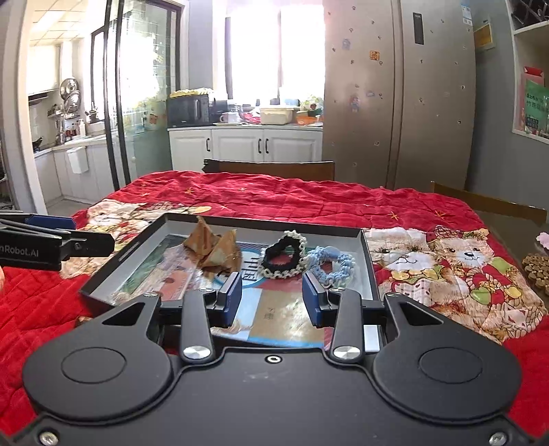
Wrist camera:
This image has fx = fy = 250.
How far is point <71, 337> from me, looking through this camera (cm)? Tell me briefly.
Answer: The z-distance from the camera to point <71, 337> is 4.8 centimeters.
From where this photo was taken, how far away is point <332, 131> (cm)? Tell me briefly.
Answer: The distance from the camera to point <332, 131> is 134.7 centimeters.
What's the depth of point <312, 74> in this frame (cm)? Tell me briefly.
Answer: From the viewpoint of this photo, point <312, 74> is 194.7 centimeters away.
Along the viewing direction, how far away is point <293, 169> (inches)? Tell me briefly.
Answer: The camera sees point <293, 169> at a depth of 33.4 inches.
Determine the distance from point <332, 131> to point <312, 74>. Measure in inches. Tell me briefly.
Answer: Measured in 3D, the distance from point <332, 131> to point <312, 74> is 37.6 inches.
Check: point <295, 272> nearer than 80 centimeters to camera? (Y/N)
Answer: Y
